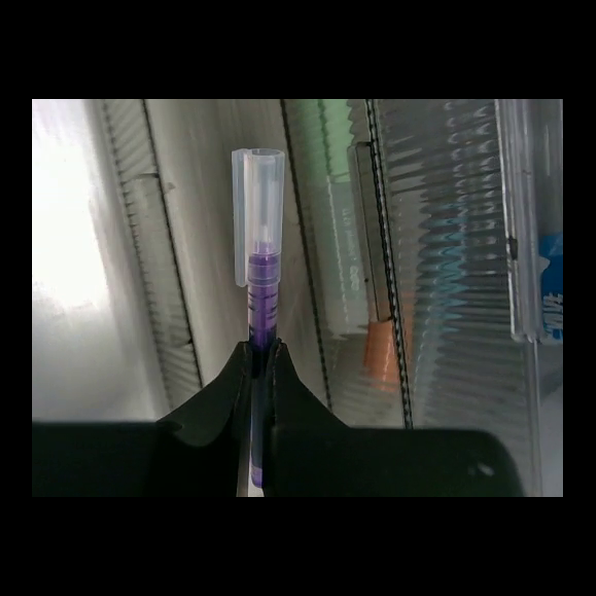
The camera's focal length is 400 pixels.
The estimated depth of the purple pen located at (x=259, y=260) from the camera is 132 mm.
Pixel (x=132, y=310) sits 203 mm from the camera.
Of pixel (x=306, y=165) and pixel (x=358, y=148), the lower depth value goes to pixel (x=358, y=148).
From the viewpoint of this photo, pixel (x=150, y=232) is 183 mm away.
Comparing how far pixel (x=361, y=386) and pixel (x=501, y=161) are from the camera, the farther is pixel (x=361, y=386).
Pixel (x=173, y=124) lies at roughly 213 mm from the camera.
